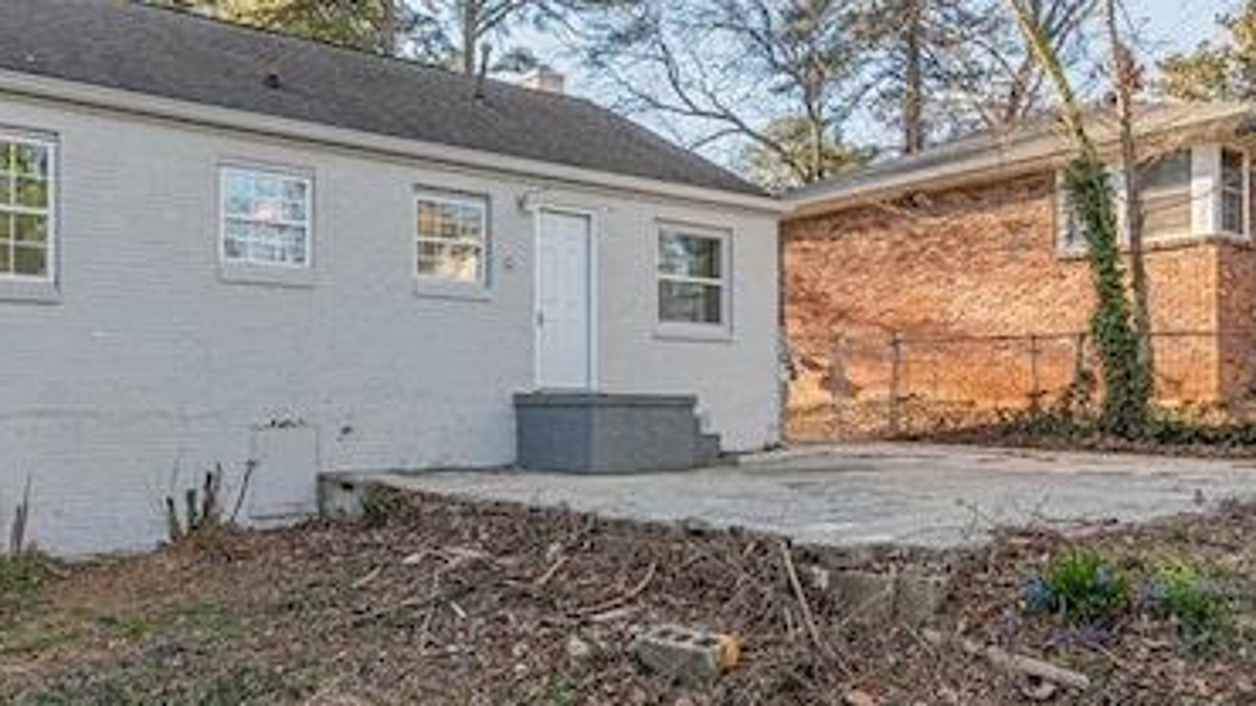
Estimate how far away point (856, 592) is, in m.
4.691
